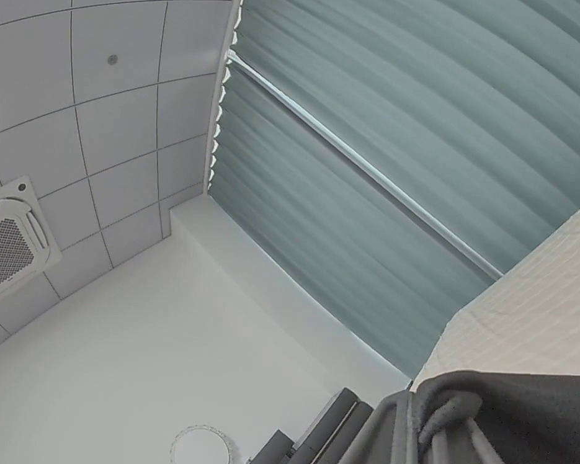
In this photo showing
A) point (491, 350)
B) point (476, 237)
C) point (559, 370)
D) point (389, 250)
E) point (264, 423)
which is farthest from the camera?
point (264, 423)

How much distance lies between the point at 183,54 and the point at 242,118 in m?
0.696

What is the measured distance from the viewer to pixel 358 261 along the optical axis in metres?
2.462

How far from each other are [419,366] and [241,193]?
228.7 cm

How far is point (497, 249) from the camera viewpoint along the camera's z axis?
1590mm

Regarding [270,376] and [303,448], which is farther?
[270,376]

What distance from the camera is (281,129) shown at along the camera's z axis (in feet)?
7.937

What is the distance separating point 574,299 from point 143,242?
3.646m

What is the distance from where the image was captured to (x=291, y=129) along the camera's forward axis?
92.53 inches

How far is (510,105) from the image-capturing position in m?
1.221

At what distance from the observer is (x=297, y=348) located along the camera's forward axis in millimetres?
2851

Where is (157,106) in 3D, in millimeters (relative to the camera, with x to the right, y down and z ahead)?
(-1068, -933, 2462)

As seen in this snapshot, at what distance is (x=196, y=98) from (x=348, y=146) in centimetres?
143.9

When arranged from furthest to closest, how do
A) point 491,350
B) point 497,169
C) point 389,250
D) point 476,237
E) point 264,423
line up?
point 264,423
point 389,250
point 476,237
point 497,169
point 491,350

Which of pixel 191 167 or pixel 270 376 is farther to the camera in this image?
pixel 191 167

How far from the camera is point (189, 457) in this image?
92.29 inches

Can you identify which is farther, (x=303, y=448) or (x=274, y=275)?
(x=274, y=275)

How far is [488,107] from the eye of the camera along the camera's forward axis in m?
1.305

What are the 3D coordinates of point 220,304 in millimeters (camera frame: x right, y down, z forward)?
(-695, 691, 3234)

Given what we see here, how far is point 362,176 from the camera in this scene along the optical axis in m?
2.074

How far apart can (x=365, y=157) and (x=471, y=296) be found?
117.1 centimetres

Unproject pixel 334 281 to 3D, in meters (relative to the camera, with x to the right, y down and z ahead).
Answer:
(0.370, 0.435, 2.800)

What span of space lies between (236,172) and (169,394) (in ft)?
6.615
